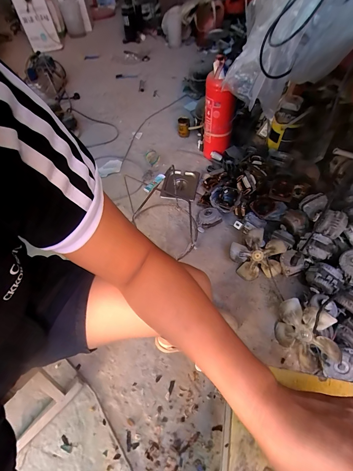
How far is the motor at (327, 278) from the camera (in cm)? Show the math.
Edges: (307, 268), (342, 286)
Physical size ≈ 12.1 cm
Size in the image = √((342 - 307)² + (286 - 268)²) = 39 px
Focal length ≈ 240 px
Distance = focal length · physical size / size in the image = 240 · 12.1 / 39 = 74.5 cm
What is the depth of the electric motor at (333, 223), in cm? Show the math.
Edges: (342, 211), (330, 238)
Physical size ≈ 9.1 cm
Size in the image = √((342 - 330)² + (238 - 211)²) = 30 px
Distance = focal length · physical size / size in the image = 240 · 9.1 / 30 = 72.8 cm
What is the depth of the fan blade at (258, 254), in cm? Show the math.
Edges: (229, 250), (286, 250)
Physical size ≈ 19.9 cm
Size in the image = 286 - 229 = 57 px
Distance = focal length · physical size / size in the image = 240 · 19.9 / 57 = 83.8 cm
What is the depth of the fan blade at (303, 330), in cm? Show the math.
Edges: (274, 331), (341, 352)
Physical size ≈ 19.3 cm
Size in the image = √((341 - 274)² + (352 - 331)²) = 70 px
Distance = focal length · physical size / size in the image = 240 · 19.3 / 70 = 66.2 cm
